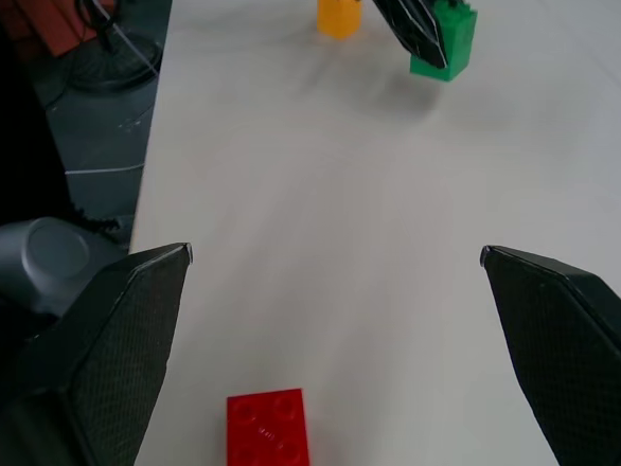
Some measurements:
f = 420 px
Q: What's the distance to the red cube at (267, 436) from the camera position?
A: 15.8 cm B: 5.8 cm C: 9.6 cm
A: A
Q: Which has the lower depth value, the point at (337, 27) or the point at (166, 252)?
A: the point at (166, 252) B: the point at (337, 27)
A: A
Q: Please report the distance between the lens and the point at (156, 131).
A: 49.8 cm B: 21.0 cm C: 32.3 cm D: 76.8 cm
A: C
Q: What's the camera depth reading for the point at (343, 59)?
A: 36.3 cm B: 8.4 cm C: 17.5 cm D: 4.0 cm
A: A
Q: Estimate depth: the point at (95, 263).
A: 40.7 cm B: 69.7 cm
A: A
